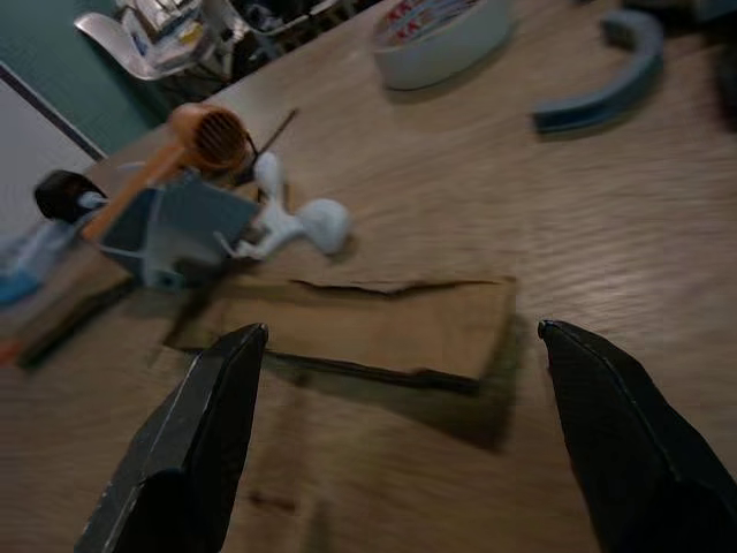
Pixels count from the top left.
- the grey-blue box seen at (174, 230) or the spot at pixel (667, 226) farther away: The grey-blue box seen at (174, 230).
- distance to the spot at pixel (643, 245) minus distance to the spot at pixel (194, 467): 8 cm.
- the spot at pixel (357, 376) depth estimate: 16 cm.
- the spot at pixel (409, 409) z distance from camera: 14 cm.
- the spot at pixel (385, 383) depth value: 16 cm.
